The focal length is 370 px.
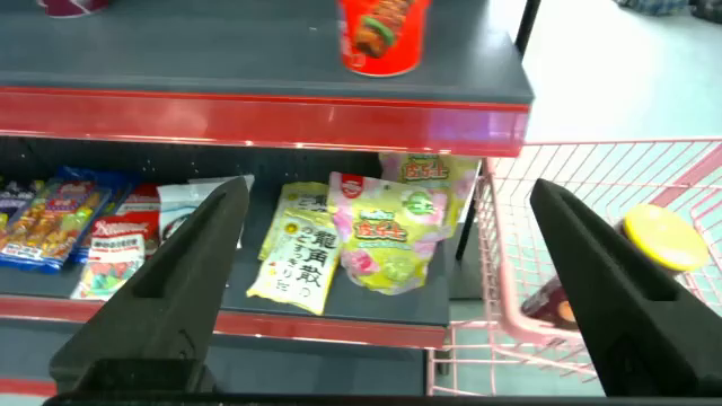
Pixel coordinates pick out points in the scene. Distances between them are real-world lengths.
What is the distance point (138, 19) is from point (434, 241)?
17.94 inches

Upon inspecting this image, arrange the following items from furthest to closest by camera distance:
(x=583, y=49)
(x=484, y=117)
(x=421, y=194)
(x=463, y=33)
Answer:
(x=583, y=49)
(x=421, y=194)
(x=463, y=33)
(x=484, y=117)

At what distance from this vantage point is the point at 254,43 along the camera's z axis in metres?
0.34

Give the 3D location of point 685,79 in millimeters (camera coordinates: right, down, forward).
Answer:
(1841, -712, 2091)

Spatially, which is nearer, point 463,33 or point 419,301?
point 463,33

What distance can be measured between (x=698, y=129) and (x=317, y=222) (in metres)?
2.10

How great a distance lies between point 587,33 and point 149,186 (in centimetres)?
276.5

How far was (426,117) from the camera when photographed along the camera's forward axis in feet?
0.93

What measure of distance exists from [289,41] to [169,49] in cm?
10.9

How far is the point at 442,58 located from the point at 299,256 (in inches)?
17.14

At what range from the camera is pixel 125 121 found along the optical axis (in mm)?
301

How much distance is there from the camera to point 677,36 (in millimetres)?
2393

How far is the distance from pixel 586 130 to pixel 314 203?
1650mm

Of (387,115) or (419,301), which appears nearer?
(387,115)

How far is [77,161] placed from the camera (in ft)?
2.60

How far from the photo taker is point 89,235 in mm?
707

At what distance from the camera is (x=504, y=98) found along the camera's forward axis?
276 mm

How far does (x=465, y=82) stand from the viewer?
28.7cm

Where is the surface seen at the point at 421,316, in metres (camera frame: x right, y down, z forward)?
(0.101, 0.182, 0.605)

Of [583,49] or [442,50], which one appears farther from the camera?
[583,49]

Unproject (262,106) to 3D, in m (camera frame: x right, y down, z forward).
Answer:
(-0.076, -0.077, 0.289)

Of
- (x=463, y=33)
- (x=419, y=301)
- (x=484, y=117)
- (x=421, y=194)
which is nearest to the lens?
(x=484, y=117)

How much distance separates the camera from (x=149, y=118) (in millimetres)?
298
